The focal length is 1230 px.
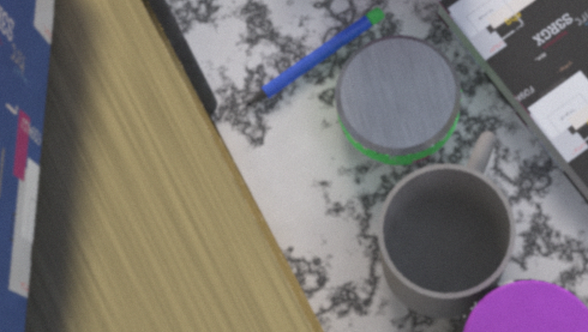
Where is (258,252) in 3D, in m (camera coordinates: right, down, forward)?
(-0.011, 0.026, 0.376)

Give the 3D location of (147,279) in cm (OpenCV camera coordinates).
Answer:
(-4.5, 3.5, 37.7)

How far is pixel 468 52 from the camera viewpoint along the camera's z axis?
2.822 ft

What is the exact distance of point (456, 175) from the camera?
0.758 metres

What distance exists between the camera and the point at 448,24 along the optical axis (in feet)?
2.837

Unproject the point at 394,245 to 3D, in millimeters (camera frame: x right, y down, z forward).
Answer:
(68, 54, 828)

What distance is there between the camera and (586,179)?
804mm

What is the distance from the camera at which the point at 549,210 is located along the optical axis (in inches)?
32.62

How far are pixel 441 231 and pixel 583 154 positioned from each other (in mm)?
108

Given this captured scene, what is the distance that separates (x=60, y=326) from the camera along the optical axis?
14.80 inches

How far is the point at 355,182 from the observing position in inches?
33.29

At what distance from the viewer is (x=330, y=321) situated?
82.4cm

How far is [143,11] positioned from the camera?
0.399 metres
